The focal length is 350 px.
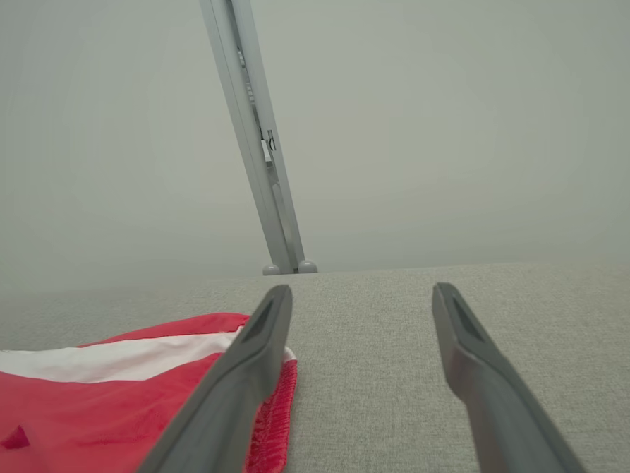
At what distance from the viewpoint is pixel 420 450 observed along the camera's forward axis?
0.588 feet

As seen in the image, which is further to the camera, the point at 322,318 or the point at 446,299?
the point at 322,318

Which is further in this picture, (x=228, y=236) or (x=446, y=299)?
(x=228, y=236)

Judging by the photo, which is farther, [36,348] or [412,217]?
[412,217]

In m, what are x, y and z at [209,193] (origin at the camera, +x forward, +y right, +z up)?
(0.715, -0.203, 0.083)

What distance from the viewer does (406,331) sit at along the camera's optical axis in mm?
277

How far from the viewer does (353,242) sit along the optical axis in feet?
2.274

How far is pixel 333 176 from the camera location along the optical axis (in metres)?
0.649

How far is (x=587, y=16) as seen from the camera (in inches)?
17.99

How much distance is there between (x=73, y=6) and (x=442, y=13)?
60.0 cm

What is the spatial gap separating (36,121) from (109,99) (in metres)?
0.180

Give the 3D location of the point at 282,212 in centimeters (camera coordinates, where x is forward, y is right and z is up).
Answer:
(70.7, -6.4, 4.7)

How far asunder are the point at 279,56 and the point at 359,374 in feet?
1.738

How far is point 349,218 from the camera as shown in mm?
674

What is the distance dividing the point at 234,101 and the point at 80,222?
0.466 metres

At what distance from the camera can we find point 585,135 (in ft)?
1.681

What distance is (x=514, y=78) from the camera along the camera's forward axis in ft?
1.677

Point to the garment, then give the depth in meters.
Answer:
[83, 404], 0.220 meters
